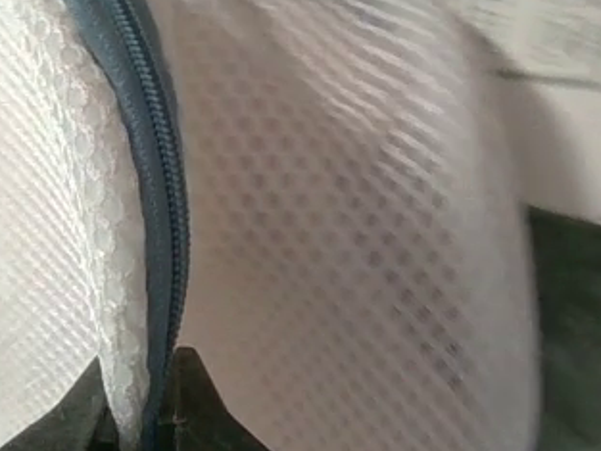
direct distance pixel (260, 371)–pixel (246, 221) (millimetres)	26
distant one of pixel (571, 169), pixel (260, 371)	pixel (571, 169)
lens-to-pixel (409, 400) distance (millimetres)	157
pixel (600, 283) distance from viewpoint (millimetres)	205
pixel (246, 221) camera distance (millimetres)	141
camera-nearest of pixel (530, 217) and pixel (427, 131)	pixel (427, 131)
